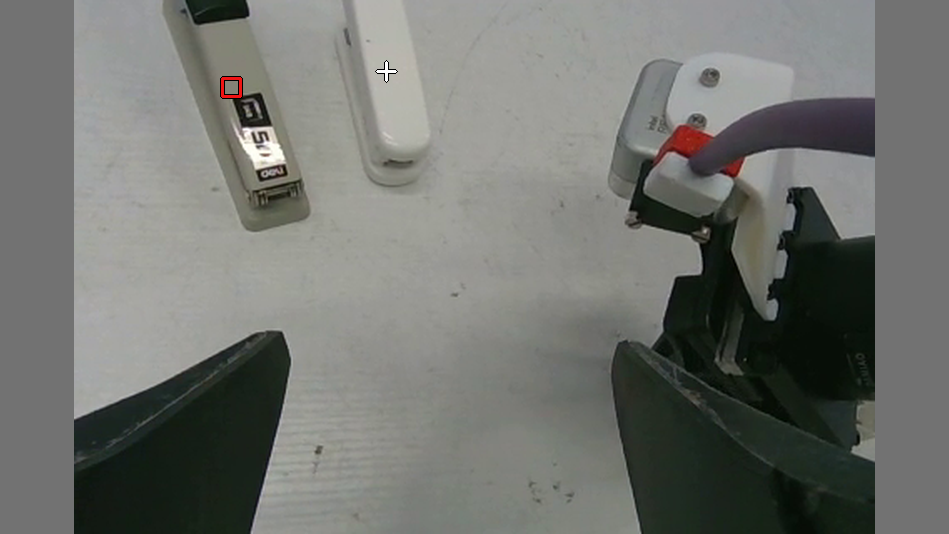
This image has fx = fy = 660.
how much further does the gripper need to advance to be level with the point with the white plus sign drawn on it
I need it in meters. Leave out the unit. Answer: 0.194
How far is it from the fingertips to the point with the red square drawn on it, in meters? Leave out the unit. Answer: 0.199
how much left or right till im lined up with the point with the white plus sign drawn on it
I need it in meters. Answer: left: 0.038
